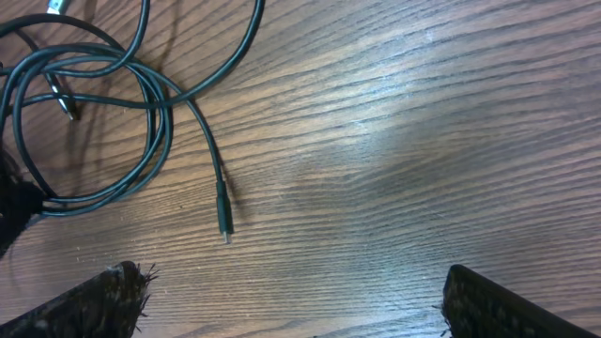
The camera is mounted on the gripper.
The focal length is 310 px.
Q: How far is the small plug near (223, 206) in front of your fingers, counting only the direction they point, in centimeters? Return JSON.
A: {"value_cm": 10.6}
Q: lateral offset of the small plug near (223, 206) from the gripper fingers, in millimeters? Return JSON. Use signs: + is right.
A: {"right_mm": -51}
